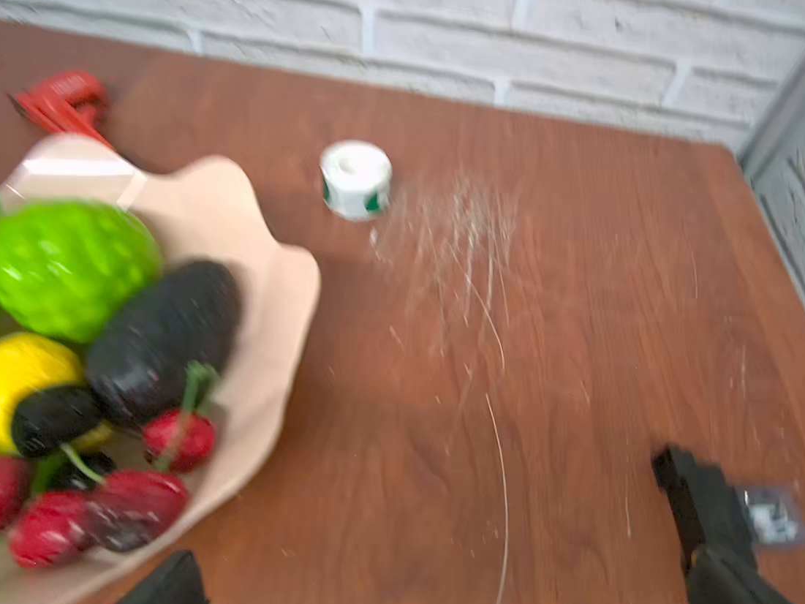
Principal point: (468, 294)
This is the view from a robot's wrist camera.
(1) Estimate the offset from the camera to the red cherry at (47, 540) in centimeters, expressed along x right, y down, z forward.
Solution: -15.6, 9.0, 19.2
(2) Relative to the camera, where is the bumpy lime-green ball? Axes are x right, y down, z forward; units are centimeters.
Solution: -18.5, -1.7, 24.2
